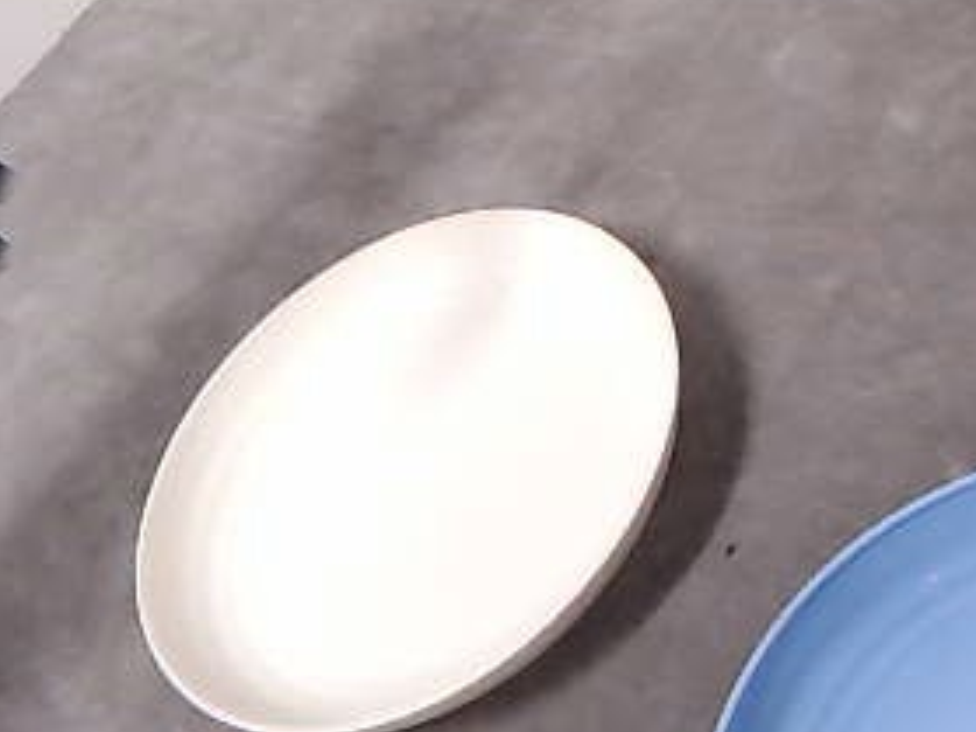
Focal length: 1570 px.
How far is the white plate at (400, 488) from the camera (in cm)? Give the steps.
True size ≈ 19.4 cm
Edge pixels: (189, 697), (632, 254)
Size in the image = √((632 − 189)² + (697 − 254)²) = 626 px
Distance from the camera = focal length × true size / size in the image = 1570 × 19.4 / 626 = 48.7 cm
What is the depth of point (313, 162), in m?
0.672
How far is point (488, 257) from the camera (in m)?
0.551
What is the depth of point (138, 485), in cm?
59.9
